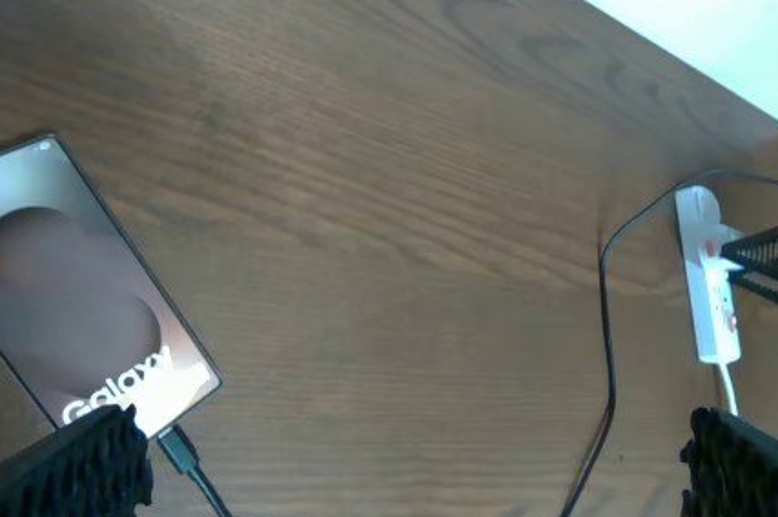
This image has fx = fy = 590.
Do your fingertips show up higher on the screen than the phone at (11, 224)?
no

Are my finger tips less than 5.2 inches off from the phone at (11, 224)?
no

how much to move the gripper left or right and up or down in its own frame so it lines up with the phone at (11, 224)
left 8.1 inches, then down 2.0 inches

